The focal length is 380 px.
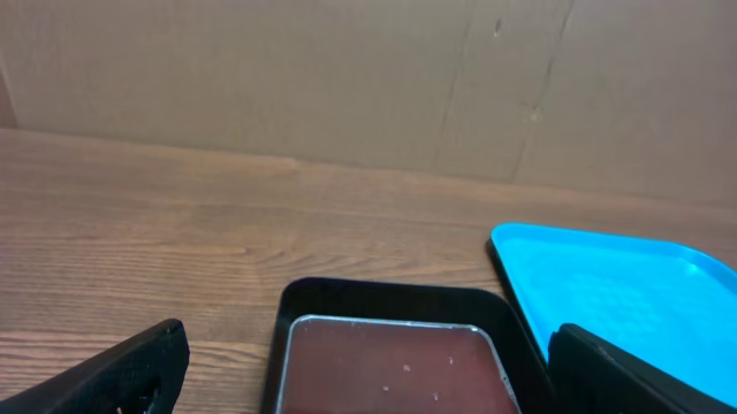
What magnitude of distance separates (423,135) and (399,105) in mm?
63

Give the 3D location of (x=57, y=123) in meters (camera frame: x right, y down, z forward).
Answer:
(-0.472, -0.127, 0.558)

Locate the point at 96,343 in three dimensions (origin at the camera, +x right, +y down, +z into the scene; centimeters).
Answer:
(-20.1, 9.9, 27.1)

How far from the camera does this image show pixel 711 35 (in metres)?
0.551

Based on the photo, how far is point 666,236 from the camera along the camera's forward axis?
55.1 cm

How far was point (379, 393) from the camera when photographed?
0.870 ft

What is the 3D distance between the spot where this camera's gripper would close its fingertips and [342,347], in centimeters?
21.5

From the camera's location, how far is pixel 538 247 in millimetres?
468

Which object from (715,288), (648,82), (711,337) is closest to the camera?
(711,337)

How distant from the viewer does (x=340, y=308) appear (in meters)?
0.316

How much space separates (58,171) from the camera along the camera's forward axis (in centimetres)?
46.9

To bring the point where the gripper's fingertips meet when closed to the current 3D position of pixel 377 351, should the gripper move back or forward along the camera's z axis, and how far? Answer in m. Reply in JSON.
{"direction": "forward", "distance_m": 0.202}

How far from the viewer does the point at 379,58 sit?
541 mm

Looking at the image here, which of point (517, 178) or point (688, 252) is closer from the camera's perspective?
point (688, 252)

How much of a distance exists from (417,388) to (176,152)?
49.0cm

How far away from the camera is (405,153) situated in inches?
24.17

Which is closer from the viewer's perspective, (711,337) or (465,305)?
(465,305)

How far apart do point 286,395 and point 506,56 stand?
1.731 feet

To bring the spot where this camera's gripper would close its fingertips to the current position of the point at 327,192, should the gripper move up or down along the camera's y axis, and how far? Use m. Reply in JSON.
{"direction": "up", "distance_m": 0.055}

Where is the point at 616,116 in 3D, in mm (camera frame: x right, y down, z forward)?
(401, -149, 604)

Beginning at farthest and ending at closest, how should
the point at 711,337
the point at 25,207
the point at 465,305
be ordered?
1. the point at 25,207
2. the point at 711,337
3. the point at 465,305

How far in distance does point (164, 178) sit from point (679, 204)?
849mm

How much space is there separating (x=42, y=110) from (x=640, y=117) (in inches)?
36.63

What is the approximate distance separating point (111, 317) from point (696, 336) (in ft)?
1.746

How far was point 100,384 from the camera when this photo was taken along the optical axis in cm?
6.5

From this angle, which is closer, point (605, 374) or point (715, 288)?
point (605, 374)

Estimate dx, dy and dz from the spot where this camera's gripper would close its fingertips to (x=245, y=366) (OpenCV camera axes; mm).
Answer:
(-90, 83, 178)
